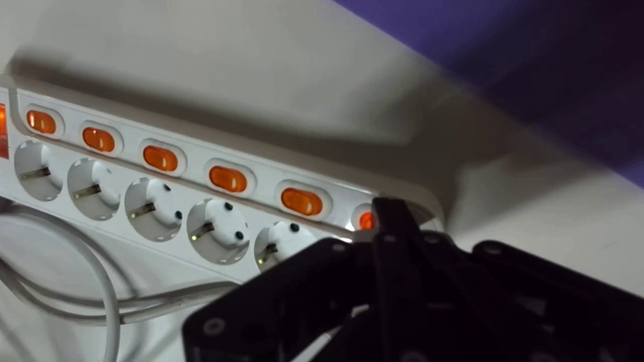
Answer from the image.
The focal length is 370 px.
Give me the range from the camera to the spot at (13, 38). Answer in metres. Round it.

About 0.25 metres from the camera.

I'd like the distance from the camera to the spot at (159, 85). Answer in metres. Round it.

0.23 metres.

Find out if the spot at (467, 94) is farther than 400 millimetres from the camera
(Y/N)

N

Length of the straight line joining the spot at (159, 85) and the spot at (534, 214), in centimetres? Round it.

Around 23 centimetres.

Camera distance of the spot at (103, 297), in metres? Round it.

It's 0.27 metres away.

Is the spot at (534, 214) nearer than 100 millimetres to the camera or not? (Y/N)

N

